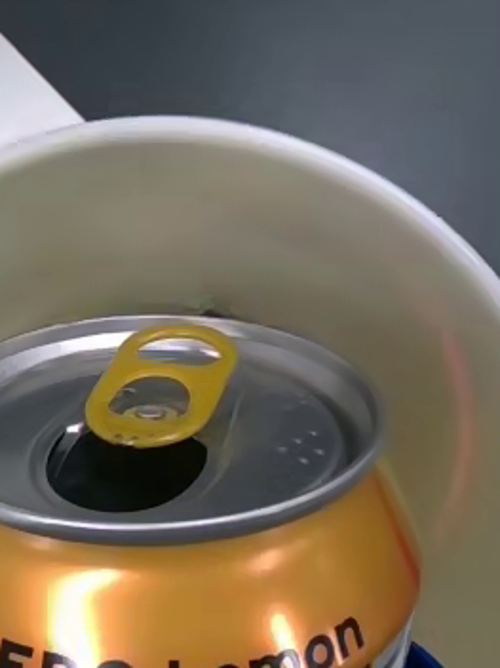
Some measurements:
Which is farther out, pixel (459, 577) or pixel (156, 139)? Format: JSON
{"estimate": "pixel (459, 577)"}

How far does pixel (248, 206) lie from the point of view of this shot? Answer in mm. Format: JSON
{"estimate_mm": 220}

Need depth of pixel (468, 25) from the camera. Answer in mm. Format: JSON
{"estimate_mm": 1061}

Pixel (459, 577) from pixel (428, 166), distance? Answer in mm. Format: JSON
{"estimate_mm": 863}

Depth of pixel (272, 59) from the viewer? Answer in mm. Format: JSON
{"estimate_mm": 1010}

